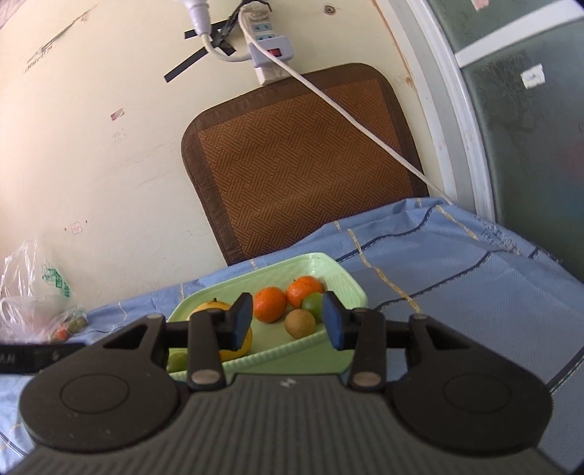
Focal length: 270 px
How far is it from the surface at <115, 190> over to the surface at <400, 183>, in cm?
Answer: 54.5 cm
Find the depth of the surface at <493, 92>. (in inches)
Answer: The camera is 10.1 in from the surface at <493, 92>.
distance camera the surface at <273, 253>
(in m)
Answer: Roughly 0.437 m.
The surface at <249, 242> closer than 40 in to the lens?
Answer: Yes
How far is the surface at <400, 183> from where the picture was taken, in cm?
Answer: 44.9 cm.
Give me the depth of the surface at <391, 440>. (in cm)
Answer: Roughly 3.7 cm from the viewpoint.
